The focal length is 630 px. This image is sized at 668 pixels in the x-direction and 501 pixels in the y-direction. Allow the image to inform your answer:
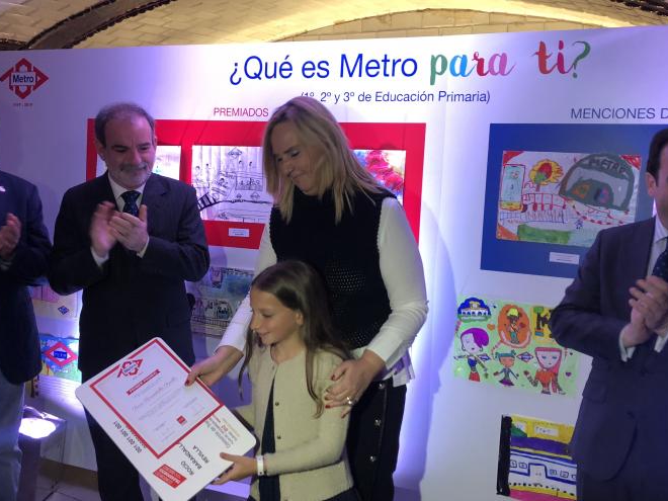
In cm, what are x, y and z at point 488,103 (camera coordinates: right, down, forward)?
(66, -63, 271)

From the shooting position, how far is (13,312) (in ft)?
8.64

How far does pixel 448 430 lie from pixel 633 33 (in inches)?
72.5

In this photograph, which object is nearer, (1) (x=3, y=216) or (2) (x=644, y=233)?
(2) (x=644, y=233)

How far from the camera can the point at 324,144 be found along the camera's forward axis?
195 centimetres

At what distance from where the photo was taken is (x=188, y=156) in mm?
3309

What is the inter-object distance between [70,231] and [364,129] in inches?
53.4

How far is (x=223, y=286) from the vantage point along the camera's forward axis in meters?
3.30

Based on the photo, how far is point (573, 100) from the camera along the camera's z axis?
8.48ft

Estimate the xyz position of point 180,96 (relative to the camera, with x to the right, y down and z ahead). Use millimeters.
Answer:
(-797, -800, 3298)

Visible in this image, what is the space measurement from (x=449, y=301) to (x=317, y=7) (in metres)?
3.43

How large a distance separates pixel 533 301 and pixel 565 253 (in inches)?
9.5

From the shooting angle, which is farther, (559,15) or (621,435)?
(559,15)

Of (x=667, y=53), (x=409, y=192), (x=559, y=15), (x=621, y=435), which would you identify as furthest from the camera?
(x=559, y=15)

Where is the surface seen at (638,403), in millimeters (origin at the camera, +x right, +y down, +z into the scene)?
(863, 433, 1801)

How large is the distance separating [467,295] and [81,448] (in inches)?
93.9

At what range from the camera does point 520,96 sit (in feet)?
8.73

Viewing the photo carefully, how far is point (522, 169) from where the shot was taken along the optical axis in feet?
8.80

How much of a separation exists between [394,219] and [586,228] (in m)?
1.06

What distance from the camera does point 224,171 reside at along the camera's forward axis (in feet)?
10.6

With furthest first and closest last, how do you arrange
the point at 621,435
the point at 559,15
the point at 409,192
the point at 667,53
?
1. the point at 559,15
2. the point at 409,192
3. the point at 667,53
4. the point at 621,435

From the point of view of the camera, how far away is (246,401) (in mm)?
3325

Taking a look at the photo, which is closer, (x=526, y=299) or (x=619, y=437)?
(x=619, y=437)
